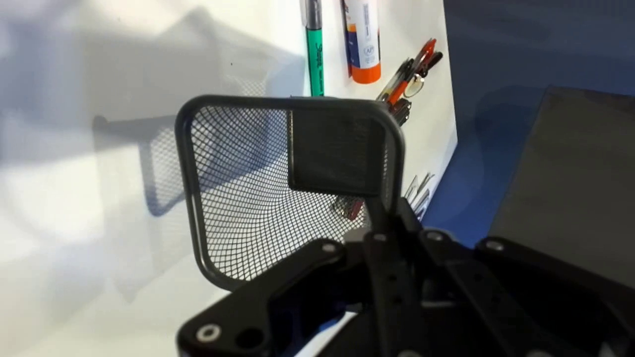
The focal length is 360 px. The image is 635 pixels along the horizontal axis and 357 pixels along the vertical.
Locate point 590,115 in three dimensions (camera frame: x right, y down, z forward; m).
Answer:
(0.486, -0.118, 0.654)

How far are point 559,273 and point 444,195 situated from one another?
29.37 inches

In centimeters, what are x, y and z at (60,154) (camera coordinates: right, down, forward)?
(-11.9, -1.2, 16.8)

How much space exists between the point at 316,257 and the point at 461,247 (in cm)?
4.9

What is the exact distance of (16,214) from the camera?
16.2cm

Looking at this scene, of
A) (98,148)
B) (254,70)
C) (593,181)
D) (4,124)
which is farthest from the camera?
(593,181)

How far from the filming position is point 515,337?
0.241 feet

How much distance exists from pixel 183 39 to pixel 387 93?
268 millimetres

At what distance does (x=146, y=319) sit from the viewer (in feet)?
0.816

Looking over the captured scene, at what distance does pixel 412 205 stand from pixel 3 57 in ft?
2.069

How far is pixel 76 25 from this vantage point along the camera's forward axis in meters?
0.155

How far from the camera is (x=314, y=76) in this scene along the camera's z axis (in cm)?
29.5

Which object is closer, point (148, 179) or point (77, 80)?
point (77, 80)

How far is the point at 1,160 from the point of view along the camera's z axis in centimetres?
15.1

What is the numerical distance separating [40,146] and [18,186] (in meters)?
0.019

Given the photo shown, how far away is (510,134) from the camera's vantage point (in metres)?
0.807

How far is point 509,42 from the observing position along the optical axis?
0.865 m

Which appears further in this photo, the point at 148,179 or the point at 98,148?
the point at 148,179

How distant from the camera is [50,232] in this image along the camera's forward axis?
17.7 centimetres

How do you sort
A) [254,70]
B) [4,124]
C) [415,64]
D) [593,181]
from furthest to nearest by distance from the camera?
[593,181]
[415,64]
[254,70]
[4,124]

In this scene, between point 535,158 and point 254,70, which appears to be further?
point 535,158

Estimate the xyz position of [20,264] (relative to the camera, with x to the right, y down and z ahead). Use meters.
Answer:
(-0.140, 0.039, 0.171)

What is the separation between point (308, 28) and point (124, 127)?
0.152 meters
